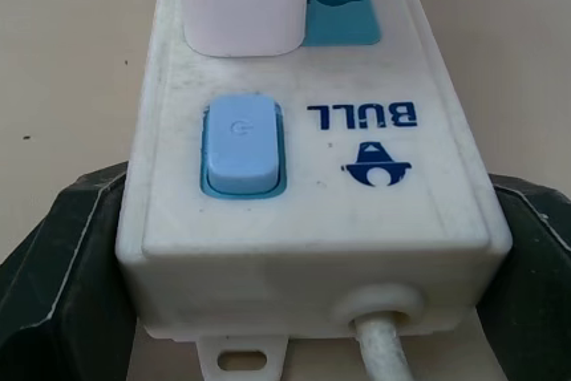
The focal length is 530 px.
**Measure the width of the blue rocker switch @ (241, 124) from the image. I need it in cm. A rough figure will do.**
1 centimeter

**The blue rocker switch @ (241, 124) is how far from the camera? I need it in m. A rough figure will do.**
0.08 meters

